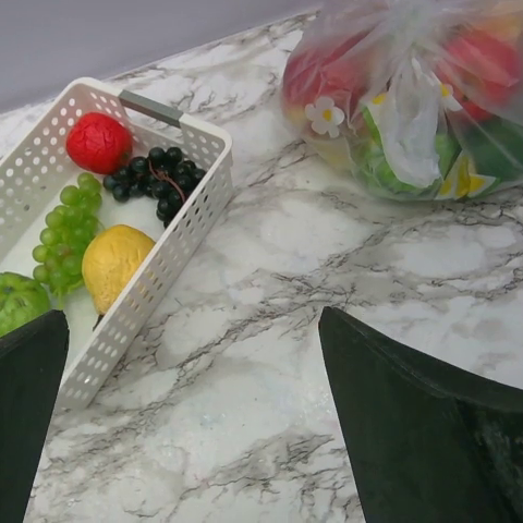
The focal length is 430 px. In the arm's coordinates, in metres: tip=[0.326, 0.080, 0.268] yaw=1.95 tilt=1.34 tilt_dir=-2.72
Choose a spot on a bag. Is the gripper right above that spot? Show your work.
Bag: pixel (423, 97)
Where the gripper would land: (263, 414)
Offset right in the picture ≈ 0.146 m
Offset up in the picture ≈ 0.199 m
Picture right, in the arm's axes = (cos(yaw), sin(yaw)) = (cos(1.95), sin(1.95)) = (-0.370, 0.929)
Picture up, in the arm's axes = (-sin(yaw), cos(yaw)) = (-0.929, -0.370)
Move = offset right × picture right + offset up × picture up = 0.146 × (-0.370, 0.929) + 0.199 × (-0.929, -0.370) = (-0.239, 0.062) m
Goal = tip + move = (0.326, 0.080) + (-0.239, 0.062) = (0.087, 0.142) m
Distance to move = √((-0.239)² + 0.062²) = 0.247 m
Lined up (within 0.02 m)? 0.247 ≥ 0.02, so no
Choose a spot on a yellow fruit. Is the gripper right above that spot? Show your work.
Yellow fruit: pixel (116, 253)
Where the gripper would land: (263, 414)
Offset right in the picture ≈ -0.114 m
Offset up in the picture ≈ 0.130 m
Picture right, in the arm's axes = (cos(yaw), sin(yaw)) = (cos(1.95), sin(1.95)) = (-0.370, 0.929)
Picture up, in the arm's axes = (-sin(yaw), cos(yaw)) = (-0.929, -0.370)
Move = offset right × picture right + offset up × picture up = -0.114 × (-0.370, 0.929) + 0.130 × (-0.929, -0.370) = (-0.079, -0.154) m
Goal = tip + move = (0.326, 0.080) + (-0.079, -0.154) = (0.247, -0.074) m
Distance to move = √((-0.079)² + (-0.154)²) = 0.173 m
Lined up (within 0.02 m)? 0.173 ≥ 0.02, so no
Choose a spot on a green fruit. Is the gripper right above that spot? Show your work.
Green fruit: pixel (9, 300)
Where the gripper would land: (263, 414)
Offset right in the picture ≈ -0.214 m
Offset up in the picture ≈ 0.096 m
Picture right, in the arm's axes = (cos(yaw), sin(yaw)) = (cos(1.95), sin(1.95)) = (-0.370, 0.929)
Picture up, in the arm's axes = (-sin(yaw), cos(yaw)) = (-0.929, -0.370)
Move = offset right × picture right + offset up × picture up = -0.214 × (-0.370, 0.929) + 0.096 × (-0.929, -0.370) = (-0.010, -0.234) m
Goal = tip + move = (0.326, 0.080) + (-0.010, -0.234) = (0.316, -0.154) m
Distance to move = √((-0.010)² + (-0.234)²) = 0.234 m
Lined up (within 0.02 m)? 0.234 ≥ 0.02, so no
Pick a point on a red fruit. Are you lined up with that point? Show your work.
Red fruit: pixel (99, 142)
Where the gripper would land: (263, 414)
Offset right in the picture ≈ -0.147 m
Offset up in the picture ≈ 0.271 m
Picture right, in the arm's axes = (cos(yaw), sin(yaw)) = (cos(1.95), sin(1.95)) = (-0.370, 0.929)
Picture up, in the arm's axes = (-sin(yaw), cos(yaw)) = (-0.929, -0.370)
Move = offset right × picture right + offset up × picture up = -0.147 × (-0.370, 0.929) + 0.271 × (-0.929, -0.370) = (-0.197, -0.237) m
Goal = tip + move = (0.326, 0.080) + (-0.197, -0.237) = (0.129, -0.157) m
Distance to move = √((-0.197)² + (-0.237)²) = 0.308 m
Lined up (within 0.02 m)? 0.308 ≥ 0.02, so no
